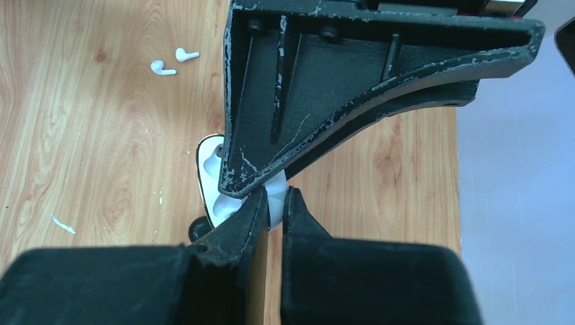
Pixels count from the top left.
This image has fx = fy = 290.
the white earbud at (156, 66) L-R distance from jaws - 6.4 in to the left
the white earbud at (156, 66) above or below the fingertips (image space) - above
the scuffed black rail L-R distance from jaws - 1.0 in to the right
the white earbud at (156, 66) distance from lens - 15.0 in
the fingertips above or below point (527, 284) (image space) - above
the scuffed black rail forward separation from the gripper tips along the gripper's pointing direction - 0.6 in
